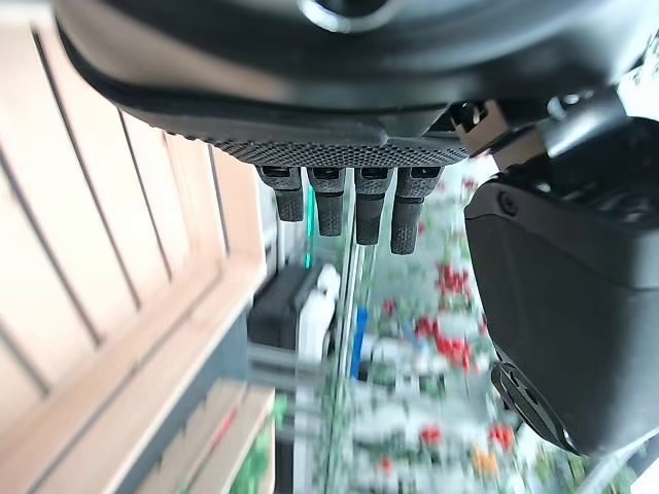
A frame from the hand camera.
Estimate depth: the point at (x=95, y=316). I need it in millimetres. around 369mm
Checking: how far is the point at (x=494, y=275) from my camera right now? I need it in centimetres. around 8.7cm
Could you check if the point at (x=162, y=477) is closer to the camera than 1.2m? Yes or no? yes
